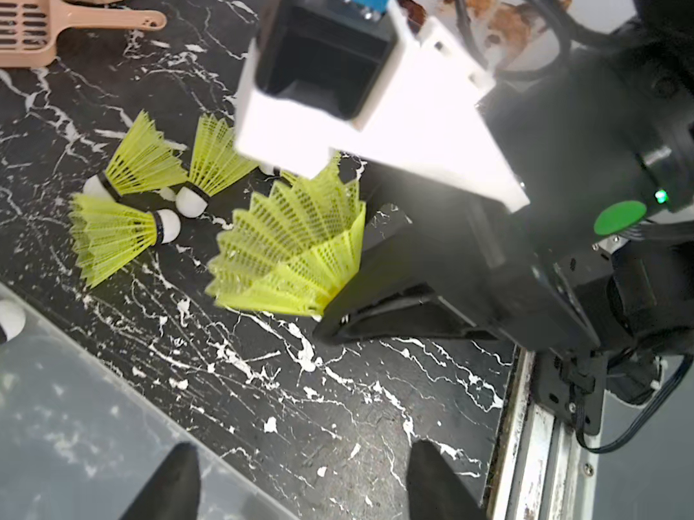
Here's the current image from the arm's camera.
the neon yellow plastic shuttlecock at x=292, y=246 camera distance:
18.0 centimeters
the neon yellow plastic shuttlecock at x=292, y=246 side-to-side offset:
0.6 centimeters to the left
